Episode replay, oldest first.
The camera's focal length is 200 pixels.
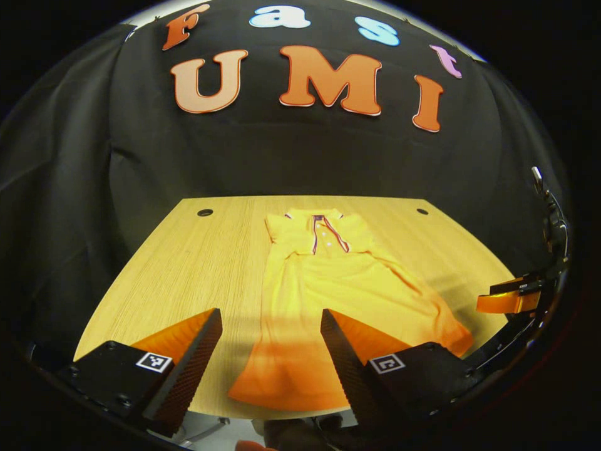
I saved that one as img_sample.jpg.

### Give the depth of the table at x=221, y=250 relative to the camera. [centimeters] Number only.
45.2

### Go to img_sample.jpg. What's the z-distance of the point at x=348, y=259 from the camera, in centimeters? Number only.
45.4

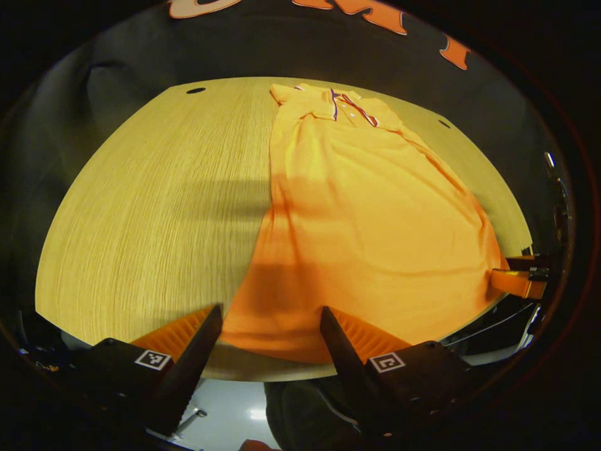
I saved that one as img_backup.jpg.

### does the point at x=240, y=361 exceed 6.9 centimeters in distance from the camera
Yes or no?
Yes.

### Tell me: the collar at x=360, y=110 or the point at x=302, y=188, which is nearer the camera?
point at x=302, y=188

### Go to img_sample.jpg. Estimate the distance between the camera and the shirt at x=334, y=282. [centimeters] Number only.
38.2

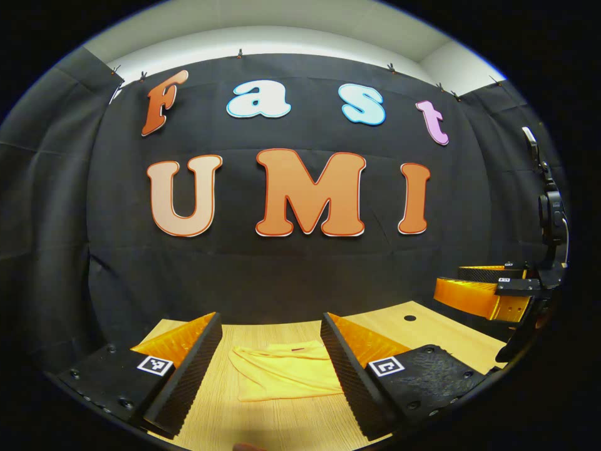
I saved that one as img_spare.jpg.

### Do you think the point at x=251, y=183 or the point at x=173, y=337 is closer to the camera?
point at x=173, y=337

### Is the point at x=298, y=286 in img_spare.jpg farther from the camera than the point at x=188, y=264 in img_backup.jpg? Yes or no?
Yes.

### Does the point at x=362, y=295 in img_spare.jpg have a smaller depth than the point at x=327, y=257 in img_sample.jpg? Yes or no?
No.

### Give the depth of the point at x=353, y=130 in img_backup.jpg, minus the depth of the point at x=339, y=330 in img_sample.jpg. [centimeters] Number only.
18.9

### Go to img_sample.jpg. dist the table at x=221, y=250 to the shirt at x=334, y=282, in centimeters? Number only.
27.4

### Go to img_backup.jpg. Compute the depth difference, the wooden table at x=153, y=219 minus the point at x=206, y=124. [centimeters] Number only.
-10.0

